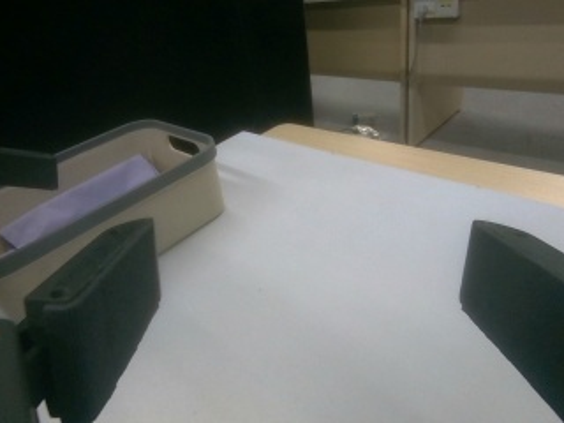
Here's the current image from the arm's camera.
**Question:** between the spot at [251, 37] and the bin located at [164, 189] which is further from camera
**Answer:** the spot at [251, 37]

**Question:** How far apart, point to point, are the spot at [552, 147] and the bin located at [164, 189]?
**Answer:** 195 cm

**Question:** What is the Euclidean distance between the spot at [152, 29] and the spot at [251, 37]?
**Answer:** 31 cm

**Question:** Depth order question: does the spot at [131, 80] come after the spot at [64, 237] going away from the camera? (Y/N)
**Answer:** Y

